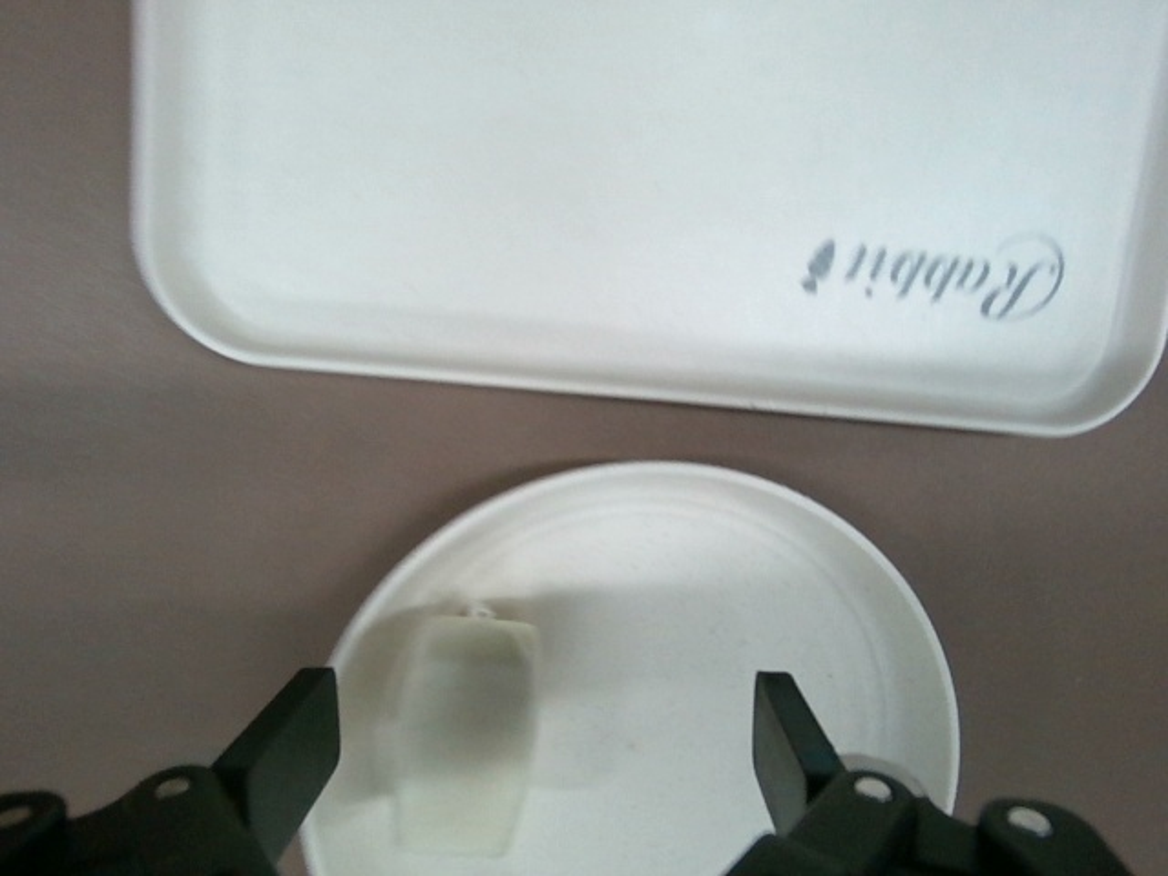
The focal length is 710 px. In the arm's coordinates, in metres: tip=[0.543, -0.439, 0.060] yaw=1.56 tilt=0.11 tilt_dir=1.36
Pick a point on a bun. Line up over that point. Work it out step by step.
Bun: pixel (466, 732)
Going straight down, the gripper lands at: (537, 626)
Gap right in the picture ≈ -0.023 m
Gap up in the picture ≈ -0.028 m
Picture right, in the arm's axes = (cos(yaw), sin(yaw)) = (cos(1.56), sin(1.56)) = (0.011, 1.000)
Picture up, in the arm's axes = (-sin(yaw), cos(yaw)) = (-1.000, 0.011)
Move = gap right × picture right + gap up × picture up = -0.023 × (0.011, 1.000) + (-0.028) × (-1.000, 0.011) = (0.028, -0.023) m
New position = tip + move = (0.543, -0.439) + (0.028, -0.023) = (0.571, -0.462) m
Distance to move = √(0.028² + (-0.023)²) = 0.036 m
Lined up before moving (within 0.02 m)? 0.036 ≥ 0.02, so no
